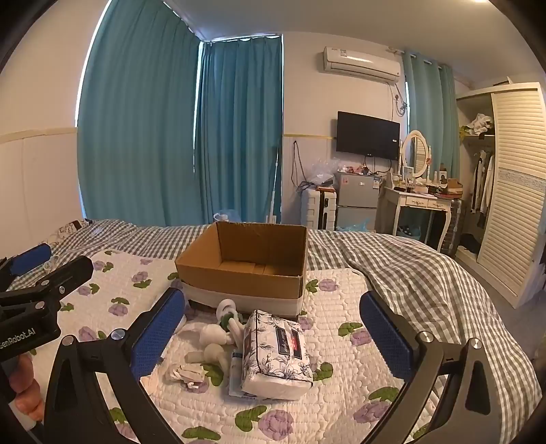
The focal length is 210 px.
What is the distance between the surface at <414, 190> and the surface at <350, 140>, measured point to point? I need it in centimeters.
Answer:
Estimated: 83.1 centimeters.
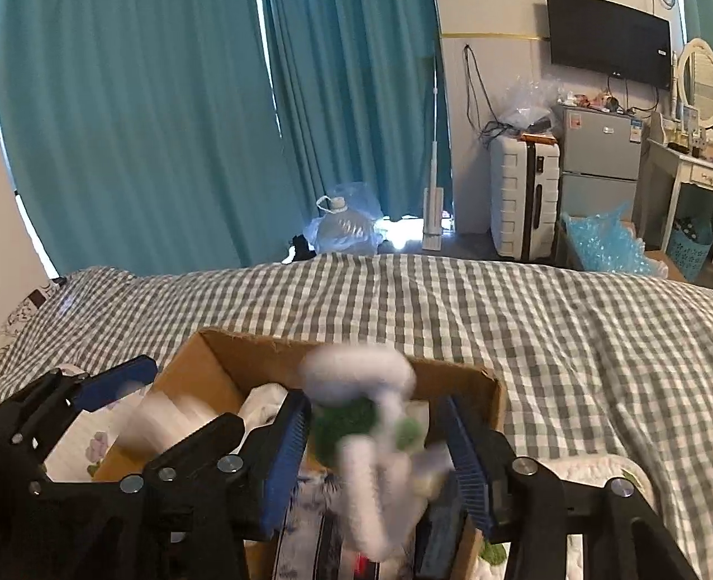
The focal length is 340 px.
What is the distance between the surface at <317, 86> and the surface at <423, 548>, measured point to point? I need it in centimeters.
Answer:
Estimated: 207.6 centimeters.
